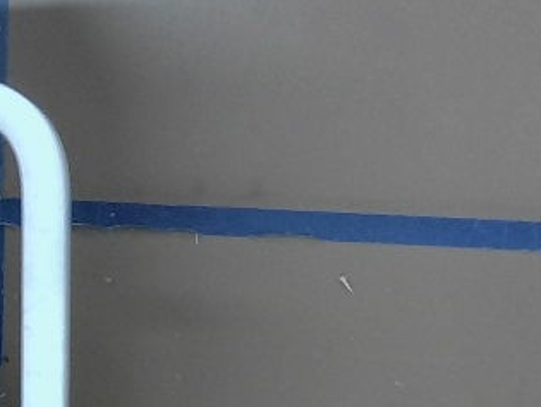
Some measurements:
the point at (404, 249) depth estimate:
27.1 centimetres.
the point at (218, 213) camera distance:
26.9 centimetres.
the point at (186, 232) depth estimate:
26.9 centimetres.
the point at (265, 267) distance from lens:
27.0 centimetres.
